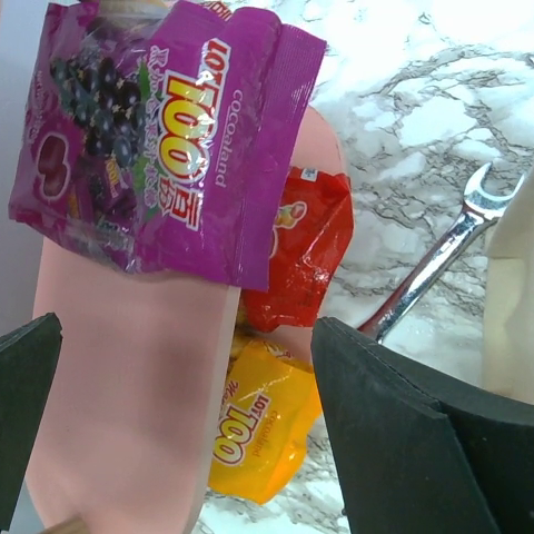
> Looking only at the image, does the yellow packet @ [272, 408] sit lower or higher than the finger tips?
Lower
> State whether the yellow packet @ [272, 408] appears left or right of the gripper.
Right
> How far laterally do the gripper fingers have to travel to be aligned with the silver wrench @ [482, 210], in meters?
0.227 meters right
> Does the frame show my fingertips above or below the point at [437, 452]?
Above
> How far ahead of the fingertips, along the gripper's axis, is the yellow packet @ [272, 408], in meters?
About 0.060 meters
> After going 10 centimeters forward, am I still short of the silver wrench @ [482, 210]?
Yes
